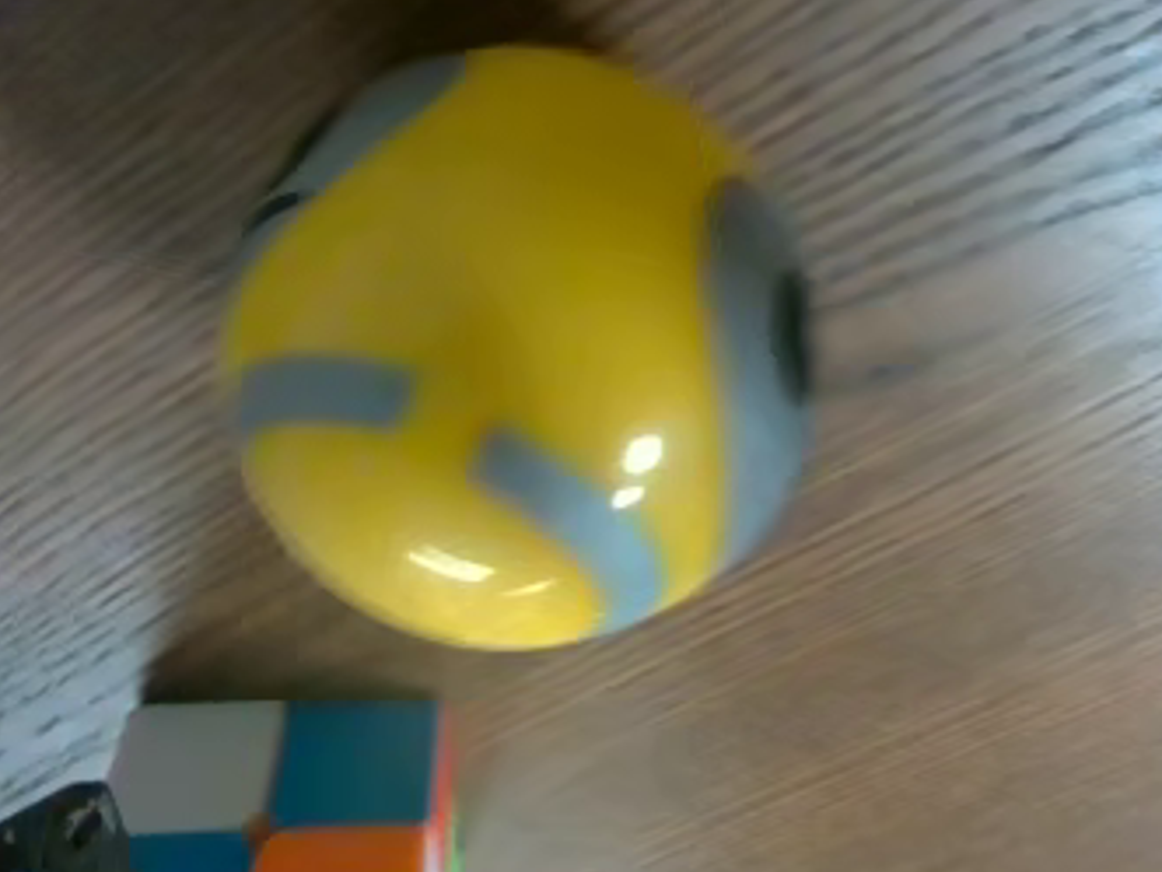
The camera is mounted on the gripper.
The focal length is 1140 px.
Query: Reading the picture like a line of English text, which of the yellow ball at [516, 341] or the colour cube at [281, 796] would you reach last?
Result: the yellow ball
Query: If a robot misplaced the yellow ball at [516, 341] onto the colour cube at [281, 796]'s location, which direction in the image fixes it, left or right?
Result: right
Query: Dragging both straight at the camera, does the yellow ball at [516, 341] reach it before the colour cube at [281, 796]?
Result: yes
